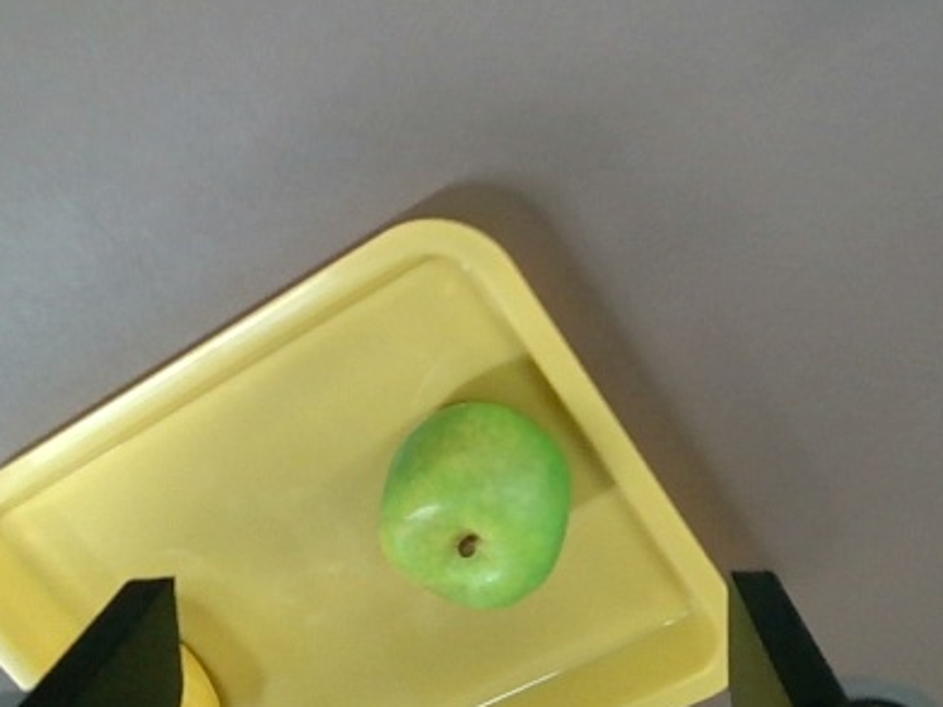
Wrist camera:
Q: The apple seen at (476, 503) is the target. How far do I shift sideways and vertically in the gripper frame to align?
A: left by 0.1 inches, down by 2.3 inches
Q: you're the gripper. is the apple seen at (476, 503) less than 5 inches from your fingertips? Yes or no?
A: no
